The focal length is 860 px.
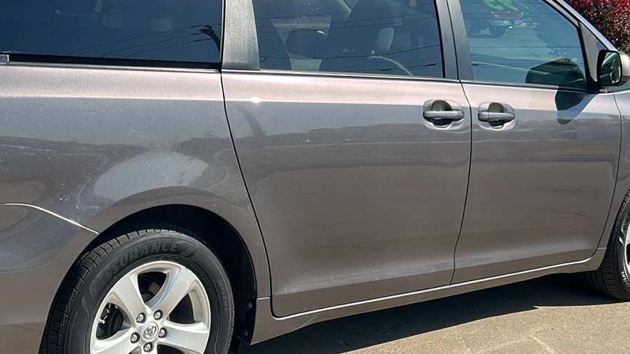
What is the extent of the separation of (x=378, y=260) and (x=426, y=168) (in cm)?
43

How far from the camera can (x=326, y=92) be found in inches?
131

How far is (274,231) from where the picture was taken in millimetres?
3189

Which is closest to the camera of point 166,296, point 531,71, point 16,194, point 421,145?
point 16,194

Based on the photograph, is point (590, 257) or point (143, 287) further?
point (590, 257)

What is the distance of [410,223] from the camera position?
366cm

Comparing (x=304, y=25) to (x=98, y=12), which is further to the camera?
(x=304, y=25)

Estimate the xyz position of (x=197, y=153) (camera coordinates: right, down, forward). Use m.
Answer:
(-0.40, -0.08, 2.90)

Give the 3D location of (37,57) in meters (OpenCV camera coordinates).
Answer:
(-0.87, -0.38, 2.62)

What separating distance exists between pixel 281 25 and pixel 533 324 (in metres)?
2.21

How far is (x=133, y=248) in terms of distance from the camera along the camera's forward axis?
2796 millimetres

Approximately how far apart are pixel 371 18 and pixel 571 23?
1.40m

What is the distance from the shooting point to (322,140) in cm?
327

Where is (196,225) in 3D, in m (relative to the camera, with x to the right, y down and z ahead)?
(-0.43, 0.18, 3.10)

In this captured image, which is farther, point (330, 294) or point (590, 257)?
point (590, 257)

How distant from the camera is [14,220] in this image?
8.27ft

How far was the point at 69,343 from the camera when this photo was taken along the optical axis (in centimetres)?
271

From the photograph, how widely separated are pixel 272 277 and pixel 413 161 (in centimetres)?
79

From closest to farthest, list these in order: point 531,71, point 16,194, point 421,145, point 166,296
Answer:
point 16,194
point 166,296
point 421,145
point 531,71

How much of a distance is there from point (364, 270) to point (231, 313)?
0.66 metres

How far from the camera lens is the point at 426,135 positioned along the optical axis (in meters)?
3.61

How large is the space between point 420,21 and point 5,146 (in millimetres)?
1994

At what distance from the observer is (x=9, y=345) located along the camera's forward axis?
103 inches
